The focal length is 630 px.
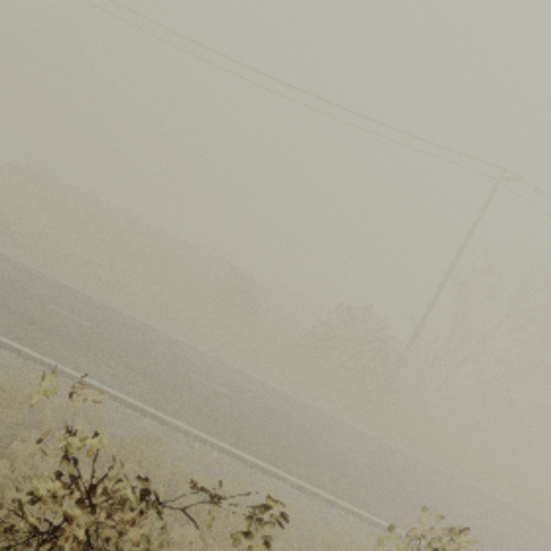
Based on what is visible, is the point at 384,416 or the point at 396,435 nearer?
the point at 396,435

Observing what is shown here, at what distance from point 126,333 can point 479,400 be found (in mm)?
21124

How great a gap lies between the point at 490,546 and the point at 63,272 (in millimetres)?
17626

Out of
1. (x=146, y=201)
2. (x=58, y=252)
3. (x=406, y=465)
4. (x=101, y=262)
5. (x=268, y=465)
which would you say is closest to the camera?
(x=268, y=465)

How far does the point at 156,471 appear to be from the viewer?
13011 mm

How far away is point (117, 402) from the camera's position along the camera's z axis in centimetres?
1587

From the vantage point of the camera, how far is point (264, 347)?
91.8ft

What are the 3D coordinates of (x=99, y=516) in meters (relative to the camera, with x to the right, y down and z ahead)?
(-1.24, 1.68, 4.31)

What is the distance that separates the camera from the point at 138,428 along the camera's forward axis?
15.3 meters

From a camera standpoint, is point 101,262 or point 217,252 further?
point 217,252

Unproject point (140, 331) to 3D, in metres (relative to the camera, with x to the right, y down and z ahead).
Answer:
(-4.74, 1.95, 21.50)

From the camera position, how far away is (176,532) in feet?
37.0

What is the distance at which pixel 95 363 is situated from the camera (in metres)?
17.0

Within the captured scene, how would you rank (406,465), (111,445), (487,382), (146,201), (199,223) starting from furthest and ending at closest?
(199,223)
(146,201)
(487,382)
(406,465)
(111,445)

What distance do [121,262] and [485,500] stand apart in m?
18.6

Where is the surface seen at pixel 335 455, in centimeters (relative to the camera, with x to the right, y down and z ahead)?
(177, 559, 1973)

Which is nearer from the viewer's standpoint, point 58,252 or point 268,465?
point 268,465

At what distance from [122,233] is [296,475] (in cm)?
2179

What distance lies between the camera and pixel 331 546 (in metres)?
14.5
